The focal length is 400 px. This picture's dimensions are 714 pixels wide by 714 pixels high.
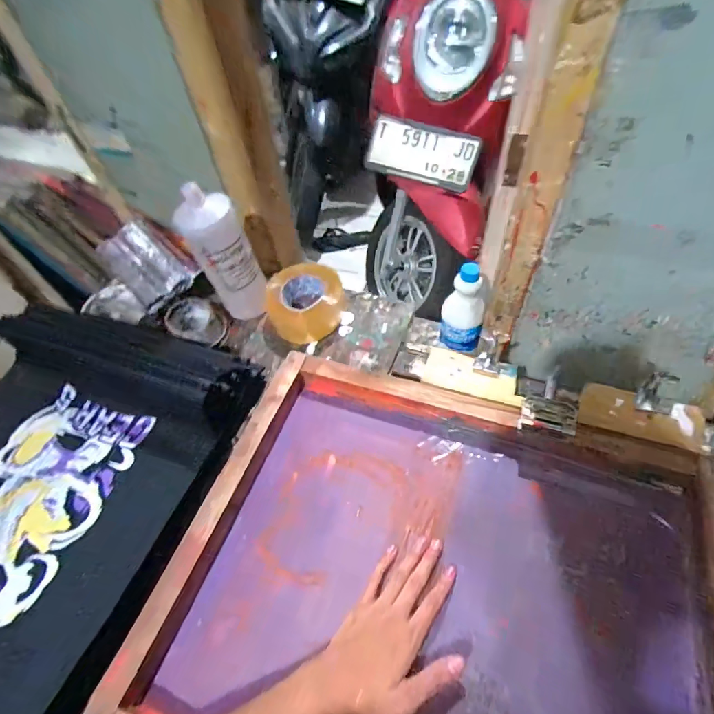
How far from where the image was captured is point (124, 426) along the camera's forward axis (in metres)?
0.516

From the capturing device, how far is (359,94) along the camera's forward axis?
1.518 meters

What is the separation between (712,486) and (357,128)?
5.386 ft

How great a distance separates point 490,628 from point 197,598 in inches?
12.52

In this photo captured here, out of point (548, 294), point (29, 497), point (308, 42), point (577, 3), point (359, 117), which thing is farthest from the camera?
point (359, 117)

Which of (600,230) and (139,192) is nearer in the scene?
(600,230)

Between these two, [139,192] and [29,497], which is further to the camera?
[139,192]

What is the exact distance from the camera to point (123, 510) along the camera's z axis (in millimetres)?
457

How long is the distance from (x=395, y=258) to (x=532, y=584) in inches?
42.60

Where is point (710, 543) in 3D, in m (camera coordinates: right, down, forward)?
(0.359, 0.190, 0.405)

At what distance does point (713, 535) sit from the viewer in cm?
40.6

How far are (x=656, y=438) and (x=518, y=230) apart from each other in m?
0.308

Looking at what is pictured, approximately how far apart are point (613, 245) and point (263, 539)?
0.569 metres

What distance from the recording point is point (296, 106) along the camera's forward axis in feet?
4.828

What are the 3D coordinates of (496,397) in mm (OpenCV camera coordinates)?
(188, 54, 535)

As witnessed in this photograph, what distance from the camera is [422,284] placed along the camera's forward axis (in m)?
1.352

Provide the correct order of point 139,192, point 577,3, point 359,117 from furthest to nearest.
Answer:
point 359,117 > point 139,192 > point 577,3

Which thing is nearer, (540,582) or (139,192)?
(540,582)

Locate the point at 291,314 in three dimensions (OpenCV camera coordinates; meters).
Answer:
(-0.105, -0.069, 0.640)

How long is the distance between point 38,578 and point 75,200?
47.65 inches

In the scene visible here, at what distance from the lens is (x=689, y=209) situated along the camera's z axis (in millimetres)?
444

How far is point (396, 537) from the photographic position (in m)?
0.468

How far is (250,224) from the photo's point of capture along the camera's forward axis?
0.681m
